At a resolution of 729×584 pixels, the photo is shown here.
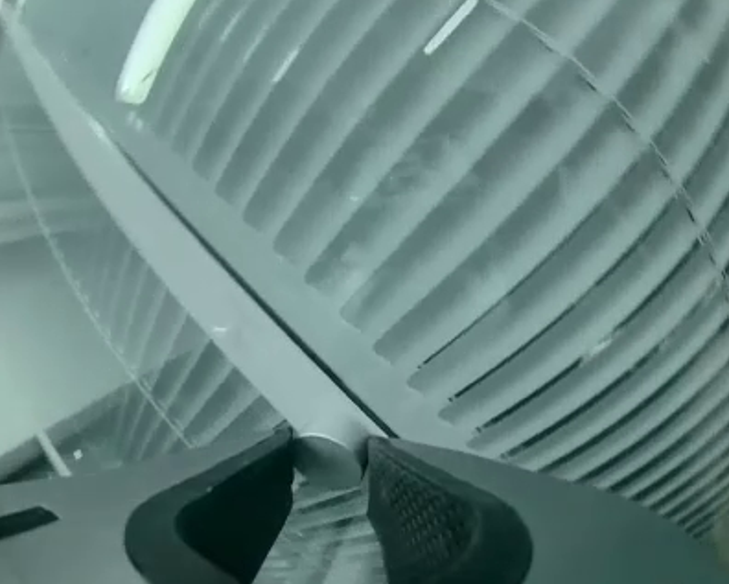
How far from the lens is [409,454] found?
0.281ft

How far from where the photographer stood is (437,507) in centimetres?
6.9

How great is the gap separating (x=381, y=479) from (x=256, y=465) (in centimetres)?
4.8

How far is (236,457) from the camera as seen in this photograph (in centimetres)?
7.6

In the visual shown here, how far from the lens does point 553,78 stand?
4.12 inches

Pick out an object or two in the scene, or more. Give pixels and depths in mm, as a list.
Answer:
- small pale round knob [310,459]: 103 mm

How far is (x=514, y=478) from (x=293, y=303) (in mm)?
121

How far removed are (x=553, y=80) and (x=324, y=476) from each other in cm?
21.0

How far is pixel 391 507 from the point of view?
0.09 metres

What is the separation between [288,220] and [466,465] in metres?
0.13

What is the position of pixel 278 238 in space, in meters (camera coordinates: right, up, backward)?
(-0.045, 0.029, -0.141)

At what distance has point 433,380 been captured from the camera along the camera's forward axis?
0.15 m

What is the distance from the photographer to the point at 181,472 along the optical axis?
61 millimetres

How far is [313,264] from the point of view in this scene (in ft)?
0.47

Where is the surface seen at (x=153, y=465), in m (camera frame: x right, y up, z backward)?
(-0.062, -0.053, -0.061)
